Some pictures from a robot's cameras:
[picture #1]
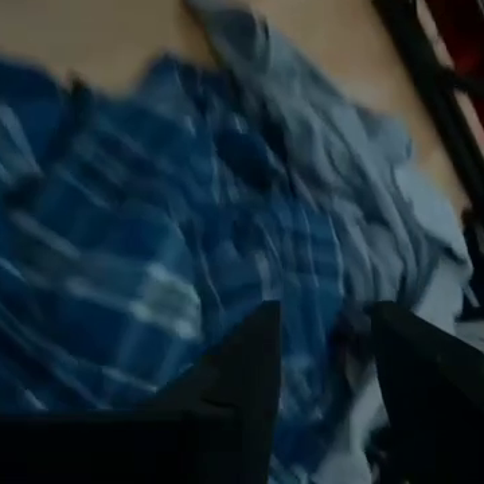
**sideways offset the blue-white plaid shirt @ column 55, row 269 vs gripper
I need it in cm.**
My estimate is 10.7 cm to the left.

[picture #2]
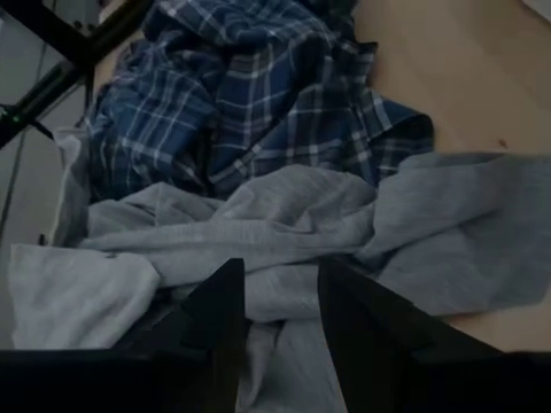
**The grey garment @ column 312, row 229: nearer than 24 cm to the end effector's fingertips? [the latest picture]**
yes

